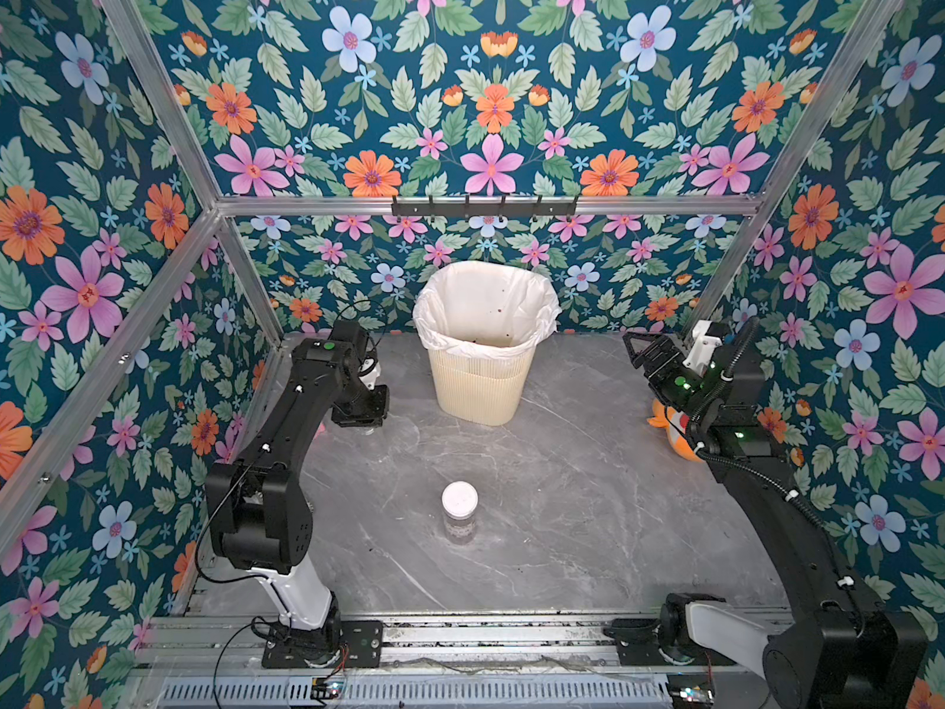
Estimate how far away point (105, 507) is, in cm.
69.2
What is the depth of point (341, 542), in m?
0.87
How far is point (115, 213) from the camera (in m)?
0.70
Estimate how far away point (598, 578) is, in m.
0.82
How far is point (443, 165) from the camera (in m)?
0.90
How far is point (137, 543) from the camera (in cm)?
75.4
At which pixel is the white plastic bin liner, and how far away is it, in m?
(476, 308), 0.987 m
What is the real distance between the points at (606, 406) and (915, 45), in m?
0.78
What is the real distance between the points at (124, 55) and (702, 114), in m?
1.02
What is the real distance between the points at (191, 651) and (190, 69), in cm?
101.7
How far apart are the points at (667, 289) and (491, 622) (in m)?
0.91
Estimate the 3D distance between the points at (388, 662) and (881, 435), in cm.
90.6
